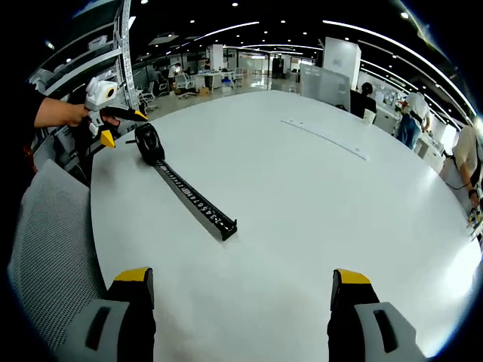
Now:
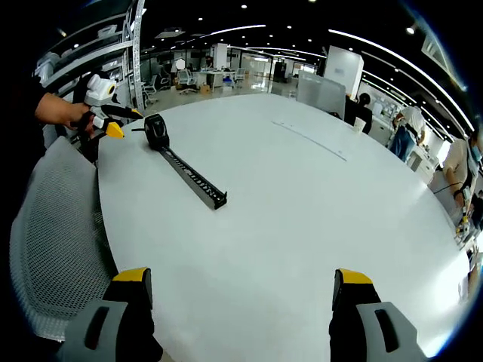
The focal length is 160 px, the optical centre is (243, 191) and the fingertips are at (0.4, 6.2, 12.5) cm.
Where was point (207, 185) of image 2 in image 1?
[212, 209]
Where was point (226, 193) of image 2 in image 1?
[235, 220]
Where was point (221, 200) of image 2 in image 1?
[229, 229]
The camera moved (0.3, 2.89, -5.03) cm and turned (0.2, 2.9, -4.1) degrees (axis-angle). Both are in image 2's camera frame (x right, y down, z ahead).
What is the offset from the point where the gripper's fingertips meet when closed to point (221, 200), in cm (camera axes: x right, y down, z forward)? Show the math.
Match in image 1: (229, 229)
Lens distortion: small
With the camera's turn undone = (229, 229) rotated by (-0.2, -2.9, 4.1) degrees = (218, 228)
Parallax in y = 228 − 200 = 28 px
Pixels from centre = 228 − 191 = 37 px
Depth = (focal length × move down − pixels from centre × move ahead) / parallax = (160 × 2.89 − 37 × (-5.03)) / 28 = (462.4 − (-186.11)) / 28 = 648.51 / 28 = 23.2 cm
Right of the camera = (x − centre x) × depth / focal length = (221 − 243) × 23.2 / 160 = -3.2 cm
Down from the camera = (y − centre y) × depth / focal length = (200 − 191) × 23.2 / 160 = 1.3 cm
Offset = (right, down, depth) − fingertips = (-3.2, 1.3, 23.2) − (0.4, 6.2, 12.5) = (-3.6, -4.9, 10.7) cm
Between the fingers? no
